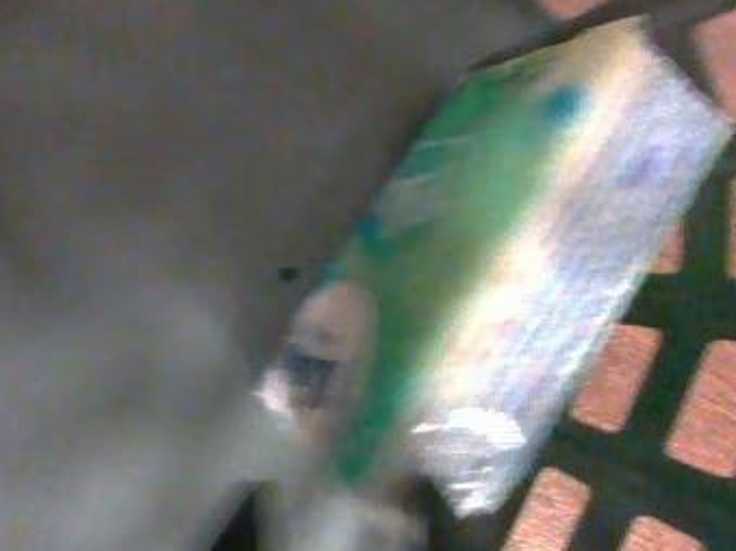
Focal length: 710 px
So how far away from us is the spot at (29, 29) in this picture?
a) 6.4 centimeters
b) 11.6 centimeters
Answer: b)
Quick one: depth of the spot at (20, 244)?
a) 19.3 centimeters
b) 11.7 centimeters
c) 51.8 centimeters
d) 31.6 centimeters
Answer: b)
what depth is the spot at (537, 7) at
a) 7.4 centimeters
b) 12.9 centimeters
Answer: b)
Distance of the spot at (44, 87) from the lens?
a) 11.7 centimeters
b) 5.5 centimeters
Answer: a)
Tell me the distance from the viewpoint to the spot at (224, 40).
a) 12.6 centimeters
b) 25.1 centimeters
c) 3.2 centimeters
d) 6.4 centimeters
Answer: a)
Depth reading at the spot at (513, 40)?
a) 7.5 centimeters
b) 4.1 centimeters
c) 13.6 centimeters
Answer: c)
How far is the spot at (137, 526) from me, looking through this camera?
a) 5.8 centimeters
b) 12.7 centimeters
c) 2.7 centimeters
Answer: b)
